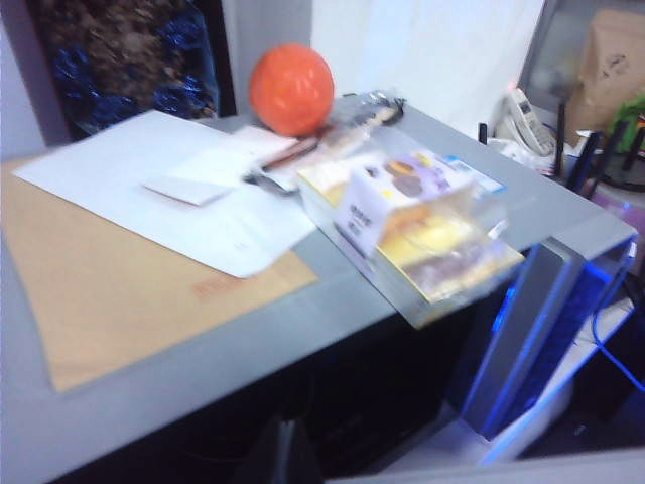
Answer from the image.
If the brown envelope located at (122,272) and the orange ball located at (293,88) got mixed up and traded places, where would the orange ball located at (293,88) sit relative to the brown envelope located at (122,272) afterward, right or left? left
Going sideways from the left border of the picture to the brown envelope located at (122,272), would the path cross the orange ball located at (293,88)'s horizontal position? no
